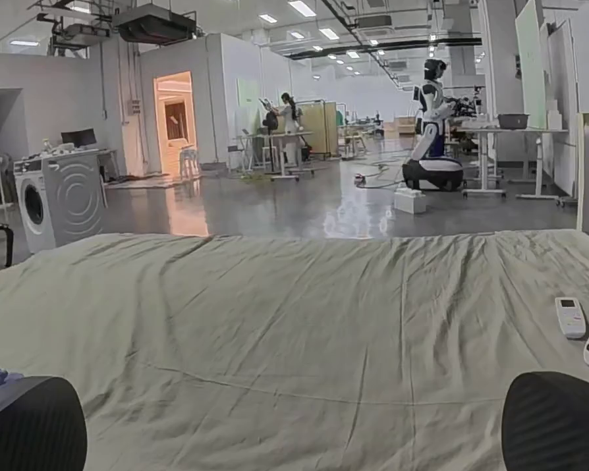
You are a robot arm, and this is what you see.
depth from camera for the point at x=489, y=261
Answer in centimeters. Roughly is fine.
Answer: 91 cm.
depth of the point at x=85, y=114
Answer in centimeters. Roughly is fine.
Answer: 701 cm.
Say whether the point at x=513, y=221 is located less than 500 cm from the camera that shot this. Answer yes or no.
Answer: Yes.
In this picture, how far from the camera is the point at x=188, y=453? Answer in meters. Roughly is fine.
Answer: 0.42 m.
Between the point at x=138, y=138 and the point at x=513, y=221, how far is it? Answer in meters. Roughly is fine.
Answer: 7.47 m.
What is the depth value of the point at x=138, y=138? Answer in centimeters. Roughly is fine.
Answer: 764 cm.
